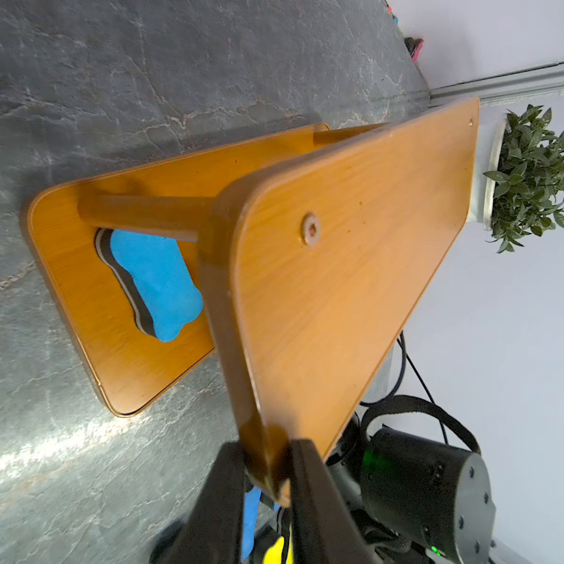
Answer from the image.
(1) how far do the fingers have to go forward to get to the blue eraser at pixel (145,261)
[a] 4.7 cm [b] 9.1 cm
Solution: [b]
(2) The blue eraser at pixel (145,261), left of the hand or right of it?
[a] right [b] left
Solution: [b]
